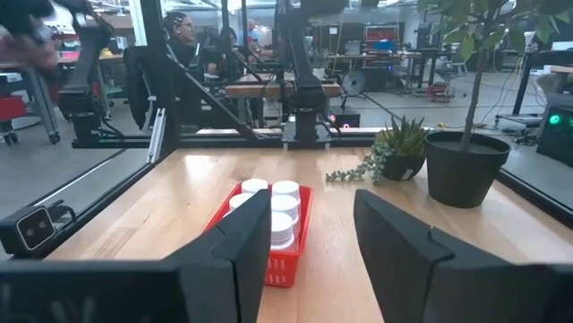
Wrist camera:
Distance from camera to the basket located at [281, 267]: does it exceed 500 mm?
no
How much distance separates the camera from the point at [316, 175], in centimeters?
~59.1 cm
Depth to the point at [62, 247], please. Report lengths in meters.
~0.384 m
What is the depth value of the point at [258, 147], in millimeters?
~757 mm
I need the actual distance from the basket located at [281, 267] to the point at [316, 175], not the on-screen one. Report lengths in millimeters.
~323 mm
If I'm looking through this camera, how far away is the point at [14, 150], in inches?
~124.5 in
